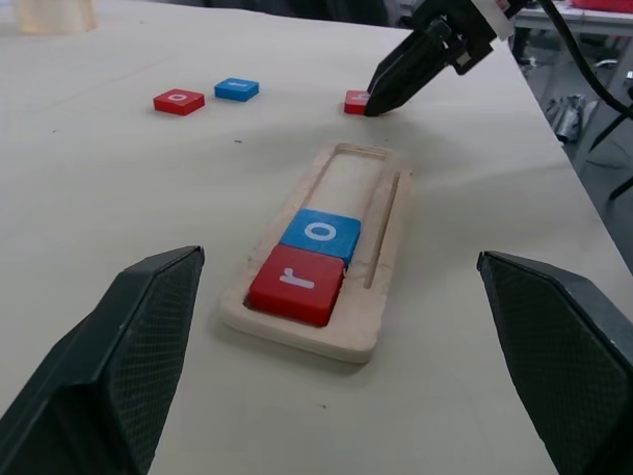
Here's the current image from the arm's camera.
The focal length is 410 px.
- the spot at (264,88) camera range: 14.5 in
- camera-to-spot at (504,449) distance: 4.3 in
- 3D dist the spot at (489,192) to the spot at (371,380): 6.0 in
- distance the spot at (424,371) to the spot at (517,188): 6.2 in
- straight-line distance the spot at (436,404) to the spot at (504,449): 0.9 in
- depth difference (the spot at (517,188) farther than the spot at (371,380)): 4.5 in
